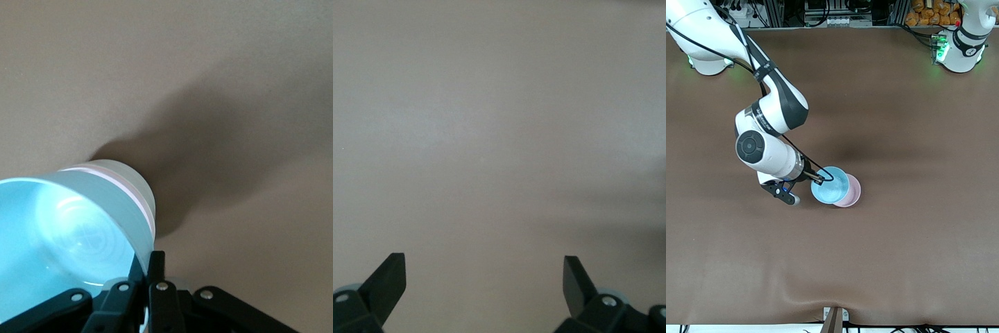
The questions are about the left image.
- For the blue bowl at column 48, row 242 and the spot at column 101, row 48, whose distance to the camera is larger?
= spot at column 101, row 48
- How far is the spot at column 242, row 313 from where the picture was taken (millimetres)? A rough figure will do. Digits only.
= 96
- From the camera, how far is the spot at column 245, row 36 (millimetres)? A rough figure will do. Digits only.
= 213
